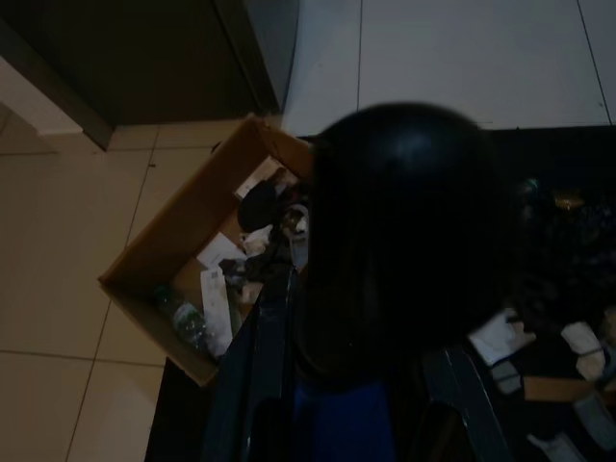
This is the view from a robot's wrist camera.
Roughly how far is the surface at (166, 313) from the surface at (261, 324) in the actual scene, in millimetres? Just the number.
598

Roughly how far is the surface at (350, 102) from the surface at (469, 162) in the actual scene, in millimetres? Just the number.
787

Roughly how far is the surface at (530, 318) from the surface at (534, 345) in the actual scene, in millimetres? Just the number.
48

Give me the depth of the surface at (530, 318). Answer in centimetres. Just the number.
50.2

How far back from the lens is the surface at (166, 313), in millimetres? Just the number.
618

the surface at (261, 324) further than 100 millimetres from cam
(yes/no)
No.

